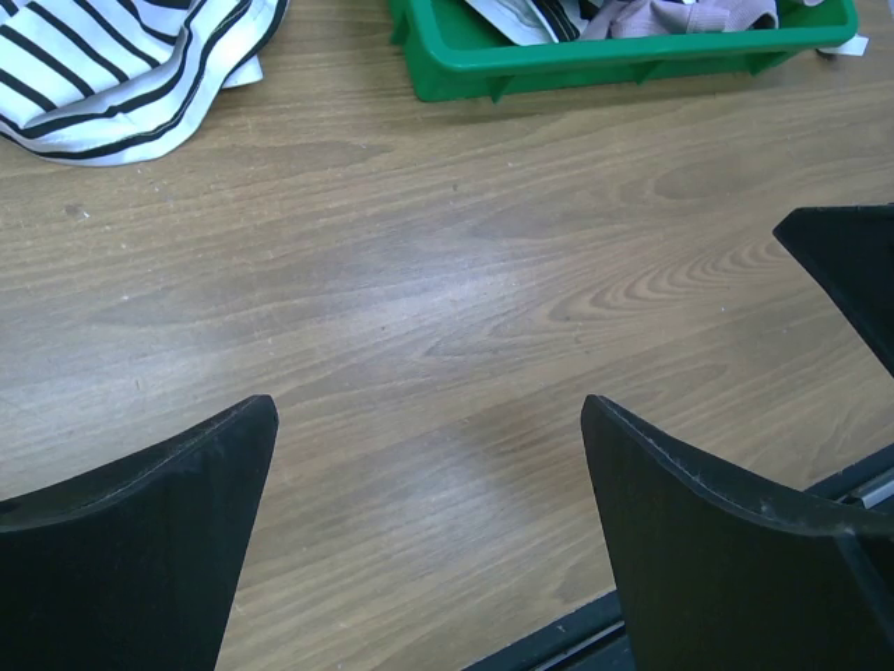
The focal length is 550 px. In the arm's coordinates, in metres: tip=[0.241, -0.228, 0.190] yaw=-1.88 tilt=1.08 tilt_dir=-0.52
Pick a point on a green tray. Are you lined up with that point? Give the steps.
Green tray: pixel (457, 55)
Where the gripper would land if lowered straight down: (329, 424)
Offset right in the image ~ 0.052 m
Offset up in the image ~ 0.198 m
Image right, in the arm's axes = (cos(yaw), sin(yaw)) = (cos(-1.88), sin(-1.88)) = (-0.304, -0.953)
Image up, in the arm's axes = (-sin(yaw), cos(yaw)) = (0.953, -0.304)
Move = offset right * image right + offset up * image up = 0.052 * (-0.304, -0.953) + 0.198 * (0.953, -0.304) = (0.173, -0.110) m
New position = tip + move = (0.241, -0.228) + (0.173, -0.110) = (0.414, -0.338) m
Distance to move = sqrt(0.173**2 + (-0.110)**2) = 0.205 m
Lined up (within 0.02 m)? 0.205 >= 0.02, so no
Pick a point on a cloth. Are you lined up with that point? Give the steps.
Cloth: pixel (109, 83)
Where the gripper would land if lowered straight down: (329, 424)
Offset right in the image ~ -0.120 m
Offset up in the image ~ 0.169 m
Image right, in the arm's axes = (cos(yaw), sin(yaw)) = (cos(-1.88), sin(-1.88)) = (-0.304, -0.953)
Image up, in the arm's axes = (-sin(yaw), cos(yaw)) = (0.953, -0.304)
Move = offset right * image right + offset up * image up = -0.120 * (-0.304, -0.953) + 0.169 * (0.953, -0.304) = (0.198, 0.063) m
New position = tip + move = (0.241, -0.228) + (0.198, 0.063) = (0.439, -0.165) m
Distance to move = sqrt(0.198**2 + 0.063**2) = 0.208 m
Lined up (within 0.02 m)? 0.208 >= 0.02, so no
